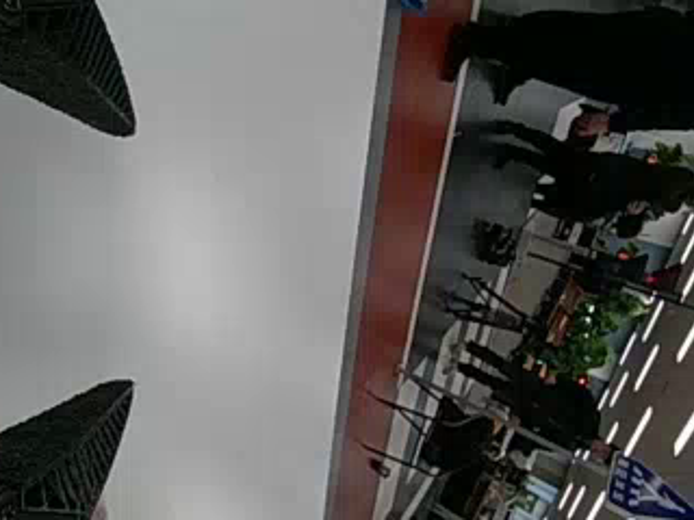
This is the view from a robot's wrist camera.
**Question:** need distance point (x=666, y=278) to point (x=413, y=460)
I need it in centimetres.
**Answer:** Looks like 413.2 centimetres.

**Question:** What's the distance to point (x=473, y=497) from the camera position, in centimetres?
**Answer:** I'd say 746.6 centimetres.

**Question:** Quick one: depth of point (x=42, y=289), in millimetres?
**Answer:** Point (x=42, y=289) sits about 248 millimetres away.

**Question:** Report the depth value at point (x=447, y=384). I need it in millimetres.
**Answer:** Approximately 5160 millimetres.

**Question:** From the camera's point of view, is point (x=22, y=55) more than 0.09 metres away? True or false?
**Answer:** True.

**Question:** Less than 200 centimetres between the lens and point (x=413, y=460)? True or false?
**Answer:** False.

